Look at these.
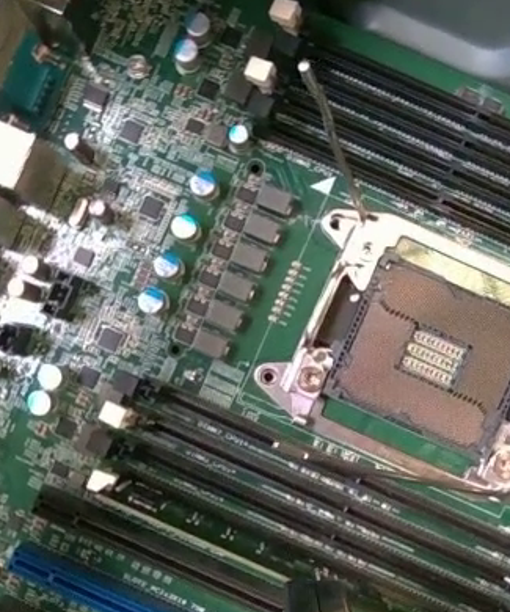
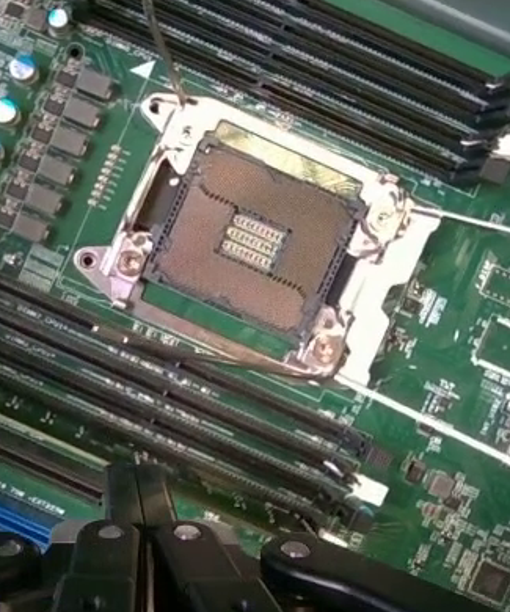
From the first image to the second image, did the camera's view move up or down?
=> Down
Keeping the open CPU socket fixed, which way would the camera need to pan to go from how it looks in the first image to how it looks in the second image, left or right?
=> Right
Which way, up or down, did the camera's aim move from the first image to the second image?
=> Down
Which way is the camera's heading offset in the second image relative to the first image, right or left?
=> Right
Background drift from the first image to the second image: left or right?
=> Left
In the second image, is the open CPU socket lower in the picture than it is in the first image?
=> No
